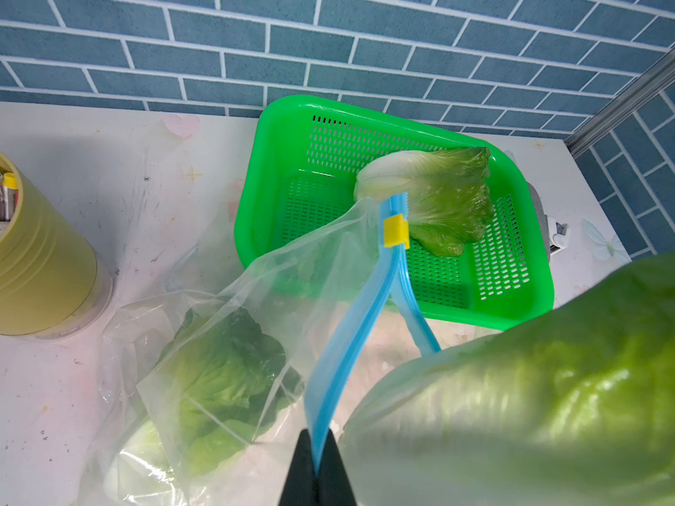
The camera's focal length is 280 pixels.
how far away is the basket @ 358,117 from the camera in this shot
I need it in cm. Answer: 39.4 centimeters
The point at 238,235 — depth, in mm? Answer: 279 millimeters
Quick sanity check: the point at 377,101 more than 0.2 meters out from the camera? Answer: Yes
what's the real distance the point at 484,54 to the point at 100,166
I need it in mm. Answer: 591 millimeters
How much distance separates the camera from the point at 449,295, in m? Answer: 0.429 meters
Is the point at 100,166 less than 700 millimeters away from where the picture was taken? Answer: Yes
